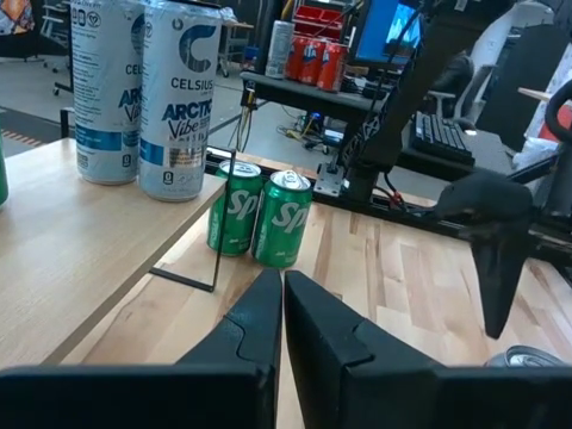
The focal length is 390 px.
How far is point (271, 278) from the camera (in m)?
0.097
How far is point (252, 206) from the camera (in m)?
0.502
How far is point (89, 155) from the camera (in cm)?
32.7
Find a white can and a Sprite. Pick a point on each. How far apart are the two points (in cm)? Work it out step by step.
White can: at (181, 39), depth ≈ 27.1 cm
Sprite: at (283, 216), depth ≈ 48.3 cm
Difference across the image ≈ 15.3 cm
Depth difference = 48.3 - 27.1 = 21.2 cm
Straight-line distance = sqrt(difference across the image^2 + depth difference^2) = sqrt(15.3^2 + 21.2^2) = 26.1 cm
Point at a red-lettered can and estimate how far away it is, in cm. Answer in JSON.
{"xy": [335, 51], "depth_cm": 103.3}
